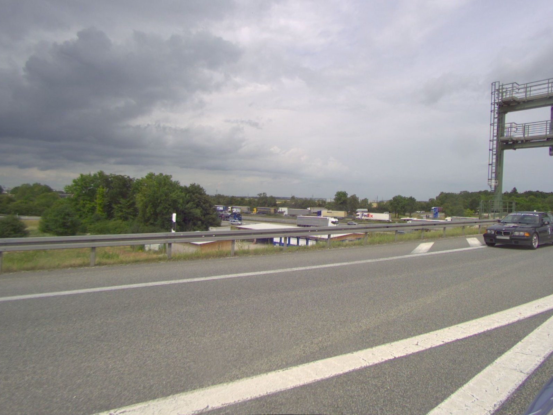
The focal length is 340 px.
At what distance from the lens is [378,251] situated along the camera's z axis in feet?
36.4

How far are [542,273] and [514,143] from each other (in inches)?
911

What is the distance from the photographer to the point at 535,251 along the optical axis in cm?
1083

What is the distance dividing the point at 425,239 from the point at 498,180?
14798 millimetres

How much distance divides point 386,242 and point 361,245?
1562 millimetres

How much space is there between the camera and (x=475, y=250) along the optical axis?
1122 cm

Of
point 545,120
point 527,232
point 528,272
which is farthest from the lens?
point 545,120

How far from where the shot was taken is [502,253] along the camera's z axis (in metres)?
10.6

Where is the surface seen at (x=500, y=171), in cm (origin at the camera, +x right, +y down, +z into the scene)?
(1774, -274, 2641)

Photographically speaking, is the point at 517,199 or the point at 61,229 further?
the point at 61,229

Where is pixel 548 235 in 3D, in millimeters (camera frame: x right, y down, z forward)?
(10241, 1022, 12532)

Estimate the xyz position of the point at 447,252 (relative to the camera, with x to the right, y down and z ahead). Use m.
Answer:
(5.52, 1.40, 10.86)

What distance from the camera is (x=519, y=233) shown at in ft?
39.8

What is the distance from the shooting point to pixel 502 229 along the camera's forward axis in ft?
41.3

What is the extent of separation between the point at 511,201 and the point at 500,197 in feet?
2.81

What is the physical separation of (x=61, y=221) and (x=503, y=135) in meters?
84.7

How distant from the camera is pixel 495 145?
84.8 feet

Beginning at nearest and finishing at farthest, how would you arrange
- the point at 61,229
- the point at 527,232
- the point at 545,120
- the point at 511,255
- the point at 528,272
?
the point at 528,272 < the point at 511,255 < the point at 527,232 < the point at 545,120 < the point at 61,229

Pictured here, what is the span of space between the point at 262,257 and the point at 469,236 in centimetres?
1175

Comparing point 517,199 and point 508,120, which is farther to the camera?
point 517,199

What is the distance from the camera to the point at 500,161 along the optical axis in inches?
1013

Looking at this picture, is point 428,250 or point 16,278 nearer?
point 16,278

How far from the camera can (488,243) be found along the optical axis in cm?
1320
